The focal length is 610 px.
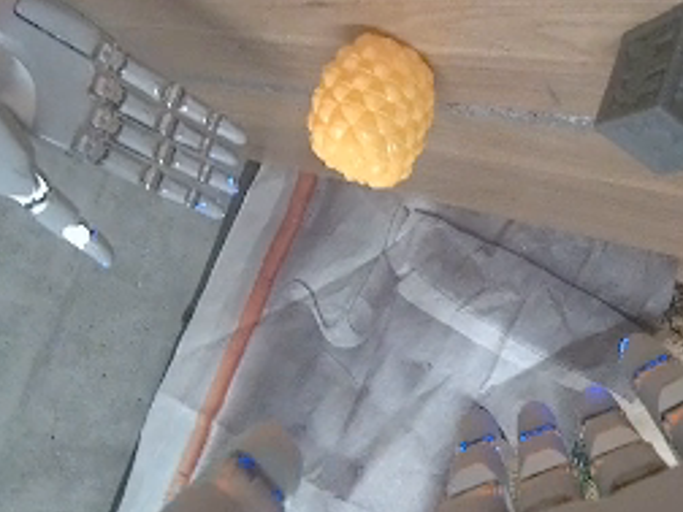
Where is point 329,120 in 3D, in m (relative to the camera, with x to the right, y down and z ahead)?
(-0.002, -0.083, 0.458)

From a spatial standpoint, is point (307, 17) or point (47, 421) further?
point (47, 421)

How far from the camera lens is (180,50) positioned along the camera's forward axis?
2.417 ft

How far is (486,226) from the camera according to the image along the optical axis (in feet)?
2.56

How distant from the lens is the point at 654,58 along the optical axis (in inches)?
11.23

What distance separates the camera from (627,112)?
11.36 inches

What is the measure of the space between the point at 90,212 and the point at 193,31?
0.49 m

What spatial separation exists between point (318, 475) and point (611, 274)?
0.46m

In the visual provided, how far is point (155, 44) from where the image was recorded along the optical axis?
0.76 m

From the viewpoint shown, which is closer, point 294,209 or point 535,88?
point 535,88

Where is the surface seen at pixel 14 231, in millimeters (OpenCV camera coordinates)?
(-418, -18, 1020)

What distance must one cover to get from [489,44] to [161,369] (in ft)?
2.92

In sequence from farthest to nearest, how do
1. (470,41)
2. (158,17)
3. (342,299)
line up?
1. (342,299)
2. (158,17)
3. (470,41)

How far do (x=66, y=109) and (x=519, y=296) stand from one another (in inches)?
18.16

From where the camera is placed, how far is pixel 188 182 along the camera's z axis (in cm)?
55.5

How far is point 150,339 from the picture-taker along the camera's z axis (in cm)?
113.4

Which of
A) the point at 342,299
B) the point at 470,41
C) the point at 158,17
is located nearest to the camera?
the point at 470,41

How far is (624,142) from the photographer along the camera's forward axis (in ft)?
1.02

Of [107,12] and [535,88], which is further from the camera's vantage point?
[107,12]

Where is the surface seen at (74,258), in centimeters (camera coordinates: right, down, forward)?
(-36.7, 1.6, 106.5)

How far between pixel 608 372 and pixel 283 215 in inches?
23.52

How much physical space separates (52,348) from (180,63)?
19.17 inches

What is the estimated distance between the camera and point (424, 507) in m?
0.74
